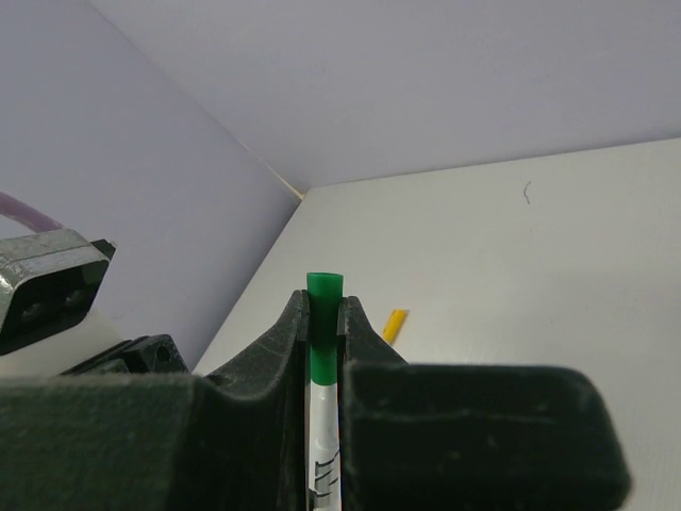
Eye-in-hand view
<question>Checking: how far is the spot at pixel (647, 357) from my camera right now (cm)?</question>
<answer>30.7 cm</answer>
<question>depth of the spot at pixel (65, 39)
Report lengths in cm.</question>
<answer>63.8 cm</answer>
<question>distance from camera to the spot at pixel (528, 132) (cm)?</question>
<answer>48.5 cm</answer>
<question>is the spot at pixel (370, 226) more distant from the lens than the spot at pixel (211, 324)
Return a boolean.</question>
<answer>false</answer>
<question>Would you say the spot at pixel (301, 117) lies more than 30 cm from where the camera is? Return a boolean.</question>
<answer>true</answer>
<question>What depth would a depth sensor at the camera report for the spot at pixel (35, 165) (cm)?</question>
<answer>61.8 cm</answer>
